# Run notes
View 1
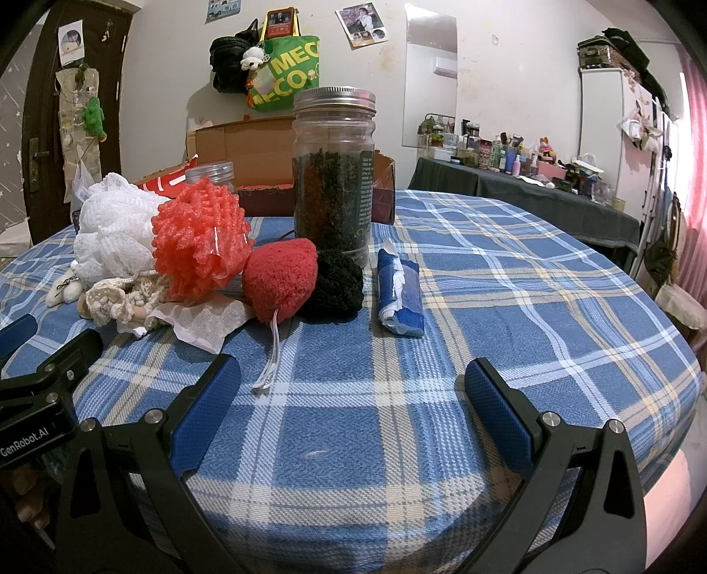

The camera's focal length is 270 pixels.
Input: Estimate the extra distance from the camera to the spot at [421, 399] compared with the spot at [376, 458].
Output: 0.023 m.
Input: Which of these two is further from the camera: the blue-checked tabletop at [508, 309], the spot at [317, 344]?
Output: The blue-checked tabletop at [508, 309].
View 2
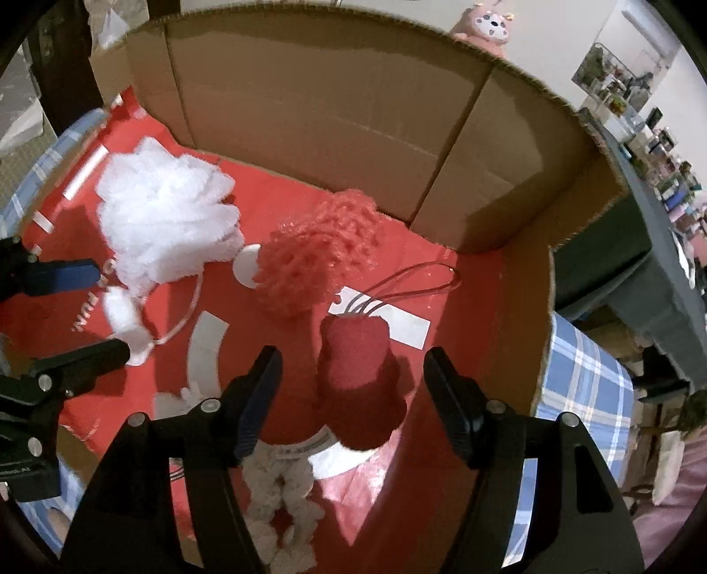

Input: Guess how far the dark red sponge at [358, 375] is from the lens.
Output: 0.129 m.
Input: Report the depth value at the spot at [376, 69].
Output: 0.106 m.
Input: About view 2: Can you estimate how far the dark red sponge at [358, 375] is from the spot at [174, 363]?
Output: 0.113 m.
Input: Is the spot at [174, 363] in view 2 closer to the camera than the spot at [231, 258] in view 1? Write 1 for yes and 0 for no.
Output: 0
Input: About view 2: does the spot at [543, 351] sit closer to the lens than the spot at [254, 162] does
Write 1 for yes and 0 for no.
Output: 1
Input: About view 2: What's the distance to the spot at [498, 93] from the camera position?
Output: 0.090 m.
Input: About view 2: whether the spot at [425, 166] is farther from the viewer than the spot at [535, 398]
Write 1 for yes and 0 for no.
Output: 1
